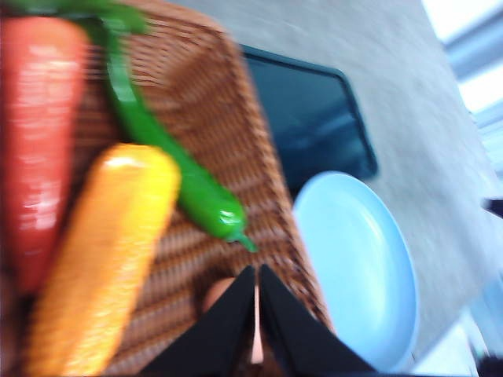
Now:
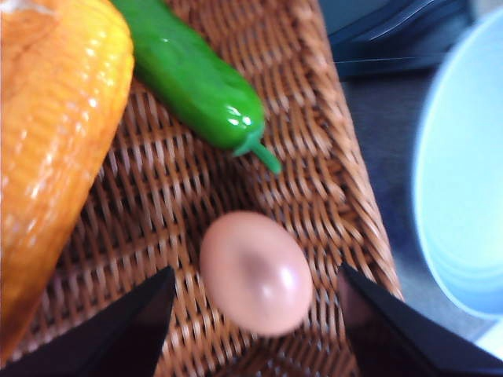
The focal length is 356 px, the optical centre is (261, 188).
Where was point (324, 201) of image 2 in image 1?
[282, 269]
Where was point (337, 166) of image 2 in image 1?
[289, 247]
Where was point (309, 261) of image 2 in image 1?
hidden
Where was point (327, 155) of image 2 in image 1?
[282, 240]
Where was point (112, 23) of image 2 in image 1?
[166, 168]
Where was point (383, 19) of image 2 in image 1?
[308, 151]
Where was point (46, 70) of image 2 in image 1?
[138, 195]
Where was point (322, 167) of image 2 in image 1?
[280, 248]
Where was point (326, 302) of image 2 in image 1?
hidden
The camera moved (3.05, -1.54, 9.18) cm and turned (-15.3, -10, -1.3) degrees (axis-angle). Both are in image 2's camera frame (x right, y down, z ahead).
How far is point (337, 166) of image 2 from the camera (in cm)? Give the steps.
In image 1: (289, 247)
Lens distortion: small
Corrected for the turn = (289, 247) rotated by (15.3, 10, 1.3) degrees = (353, 153)
Disparity in x = 353 - 337 = 16 px
Pixels from centre = 353 - 261 = 92 px
Depth = (focal length * move right - pixels from centre * move ahead) / disparity = (356 * 3.05 - 92 * 9.18) / 16 = (1085.8 - 844.56) / 16 = 241.24 / 16 = 15.1 cm
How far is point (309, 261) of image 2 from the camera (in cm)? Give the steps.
In image 1: hidden, so can't triangulate
Estimated depth: about 17.5 cm
